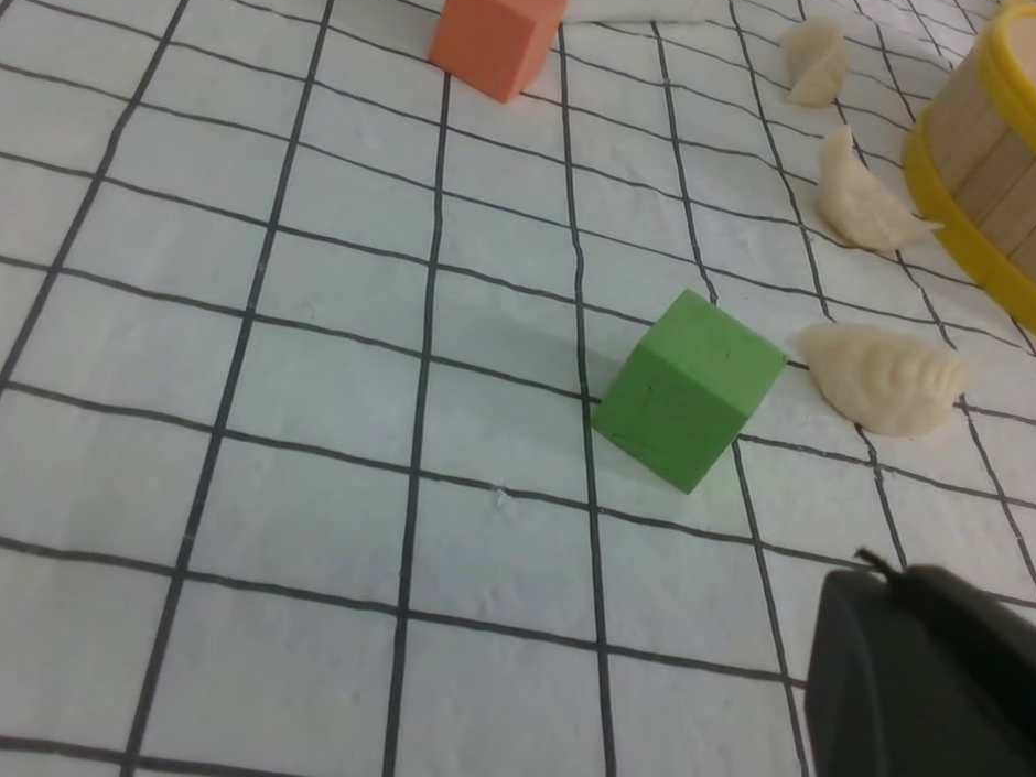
> Reading the image from right to left, which do you come to first, the green cube at pixel (x=700, y=370) or the white dumpling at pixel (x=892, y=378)?
1: the white dumpling
2: the green cube
1
> If image x increased to the left instead, would the x of the white dumpling minus the x of the green cube at pixel (x=700, y=370) be positive or negative?
1: positive
2: negative
2
